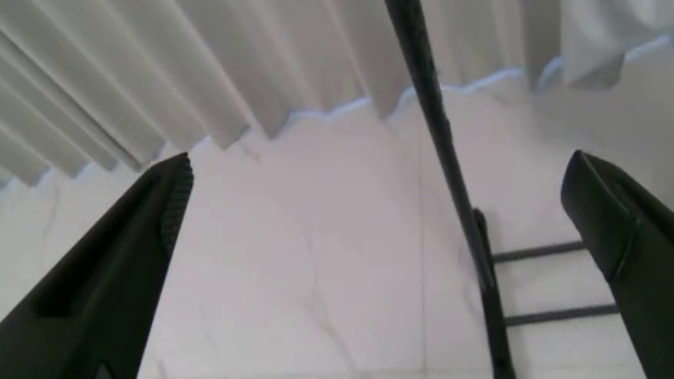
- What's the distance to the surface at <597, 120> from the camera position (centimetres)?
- It's 119.0 cm away.
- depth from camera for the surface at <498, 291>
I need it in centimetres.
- Around 102.5 cm.
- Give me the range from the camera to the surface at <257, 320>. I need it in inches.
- 47.1 in or so.
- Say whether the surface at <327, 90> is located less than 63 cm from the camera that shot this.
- No
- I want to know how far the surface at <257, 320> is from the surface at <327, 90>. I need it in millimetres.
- Straight line: 701 mm.
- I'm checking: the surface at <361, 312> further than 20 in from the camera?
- Yes
